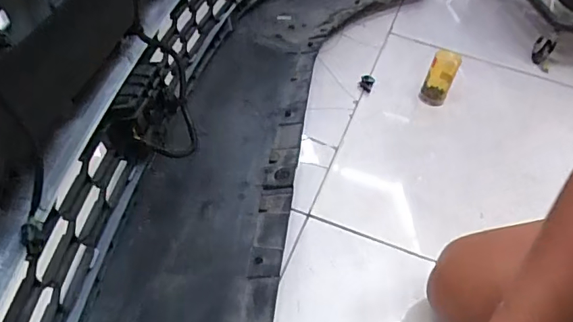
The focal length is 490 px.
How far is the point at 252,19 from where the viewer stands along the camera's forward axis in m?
1.055

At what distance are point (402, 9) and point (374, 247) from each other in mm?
717

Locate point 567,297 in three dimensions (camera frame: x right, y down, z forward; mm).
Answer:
(222, 107, 387)

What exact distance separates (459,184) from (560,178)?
171 mm

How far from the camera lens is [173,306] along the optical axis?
56.3 cm

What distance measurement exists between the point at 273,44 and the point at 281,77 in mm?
135

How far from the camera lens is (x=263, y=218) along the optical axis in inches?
26.42

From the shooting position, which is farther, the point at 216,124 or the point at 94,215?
the point at 216,124

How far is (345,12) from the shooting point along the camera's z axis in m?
1.099

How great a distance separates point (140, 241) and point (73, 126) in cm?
17.0

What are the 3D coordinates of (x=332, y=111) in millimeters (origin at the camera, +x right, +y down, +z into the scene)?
(83, -91, 896)

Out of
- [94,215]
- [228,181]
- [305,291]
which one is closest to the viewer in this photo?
[94,215]

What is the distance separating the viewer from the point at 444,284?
1.858 ft

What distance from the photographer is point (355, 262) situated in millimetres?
660

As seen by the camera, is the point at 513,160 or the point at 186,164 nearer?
the point at 186,164

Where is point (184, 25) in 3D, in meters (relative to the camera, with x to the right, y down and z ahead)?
(-0.175, -0.232, 0.841)

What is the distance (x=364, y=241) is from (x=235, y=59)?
46.6 centimetres

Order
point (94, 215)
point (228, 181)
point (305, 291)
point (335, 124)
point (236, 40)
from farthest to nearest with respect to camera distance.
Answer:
point (236, 40) > point (335, 124) > point (228, 181) > point (305, 291) > point (94, 215)

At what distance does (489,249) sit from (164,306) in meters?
0.374

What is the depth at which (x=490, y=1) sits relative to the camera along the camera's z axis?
135.2 centimetres

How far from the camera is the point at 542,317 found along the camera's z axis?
0.384 m

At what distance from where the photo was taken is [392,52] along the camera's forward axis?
1083 millimetres

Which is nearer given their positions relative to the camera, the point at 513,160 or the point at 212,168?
the point at 212,168
